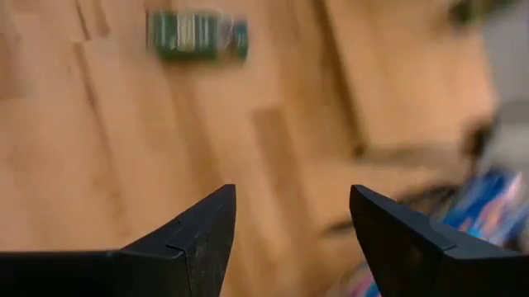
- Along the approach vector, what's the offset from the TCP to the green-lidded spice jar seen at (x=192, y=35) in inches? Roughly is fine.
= 8
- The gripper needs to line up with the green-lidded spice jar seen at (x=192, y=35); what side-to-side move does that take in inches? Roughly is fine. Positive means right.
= -4
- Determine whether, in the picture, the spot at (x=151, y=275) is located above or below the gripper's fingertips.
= below
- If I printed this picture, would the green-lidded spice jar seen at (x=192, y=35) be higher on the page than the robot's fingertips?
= yes
